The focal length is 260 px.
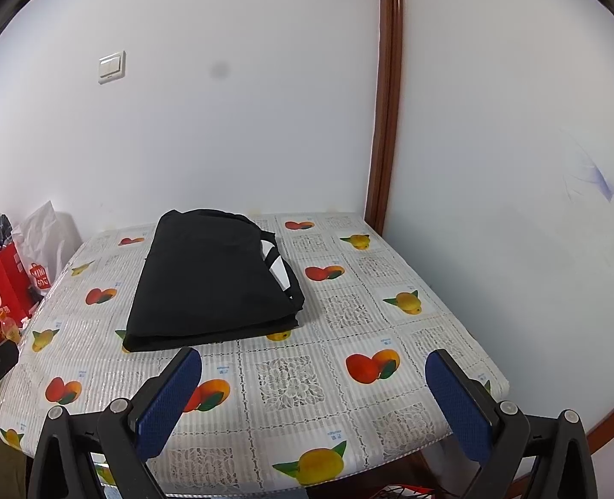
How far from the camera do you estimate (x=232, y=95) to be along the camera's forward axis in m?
0.615

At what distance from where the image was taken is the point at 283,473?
20.6 centimetres

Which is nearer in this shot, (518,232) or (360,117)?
(518,232)

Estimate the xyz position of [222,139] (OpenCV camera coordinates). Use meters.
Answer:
(-0.235, -0.308, 0.671)

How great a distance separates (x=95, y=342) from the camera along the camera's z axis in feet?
0.996

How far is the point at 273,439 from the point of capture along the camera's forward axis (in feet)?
0.799

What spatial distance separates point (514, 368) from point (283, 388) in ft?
1.440

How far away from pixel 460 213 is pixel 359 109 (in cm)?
42.2

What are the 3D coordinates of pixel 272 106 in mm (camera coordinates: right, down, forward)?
(-95, -395, 652)

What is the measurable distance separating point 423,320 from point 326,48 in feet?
2.382

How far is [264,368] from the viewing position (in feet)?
1.096

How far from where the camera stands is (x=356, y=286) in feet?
1.669

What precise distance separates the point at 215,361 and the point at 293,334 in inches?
5.02

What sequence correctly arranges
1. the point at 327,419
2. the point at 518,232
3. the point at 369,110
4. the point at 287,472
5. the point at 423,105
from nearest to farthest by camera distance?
1. the point at 287,472
2. the point at 327,419
3. the point at 518,232
4. the point at 423,105
5. the point at 369,110

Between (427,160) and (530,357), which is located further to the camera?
(427,160)

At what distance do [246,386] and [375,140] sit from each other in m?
0.727

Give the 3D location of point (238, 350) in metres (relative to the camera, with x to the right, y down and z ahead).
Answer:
(-0.101, 0.146, 0.359)

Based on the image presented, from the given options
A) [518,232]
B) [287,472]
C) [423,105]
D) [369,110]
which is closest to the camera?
[287,472]

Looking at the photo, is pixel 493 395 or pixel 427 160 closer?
pixel 493 395

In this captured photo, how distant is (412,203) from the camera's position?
68.6 cm

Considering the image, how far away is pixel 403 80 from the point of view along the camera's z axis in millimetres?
614

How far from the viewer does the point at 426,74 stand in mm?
517

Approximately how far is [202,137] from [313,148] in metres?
0.319
